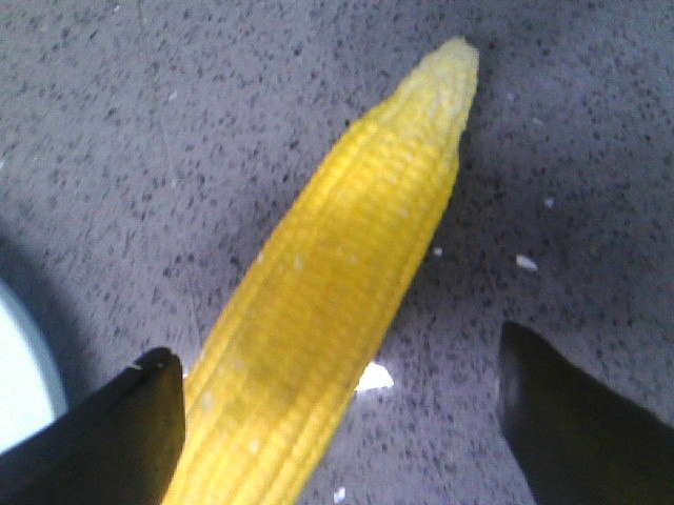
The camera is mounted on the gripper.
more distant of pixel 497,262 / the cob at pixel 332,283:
Pixel 497,262.
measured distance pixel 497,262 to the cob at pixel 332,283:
6.9 centimetres.
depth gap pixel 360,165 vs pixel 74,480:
8.2 centimetres.
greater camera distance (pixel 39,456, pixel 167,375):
Pixel 167,375.
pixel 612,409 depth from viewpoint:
8.2 centimetres.
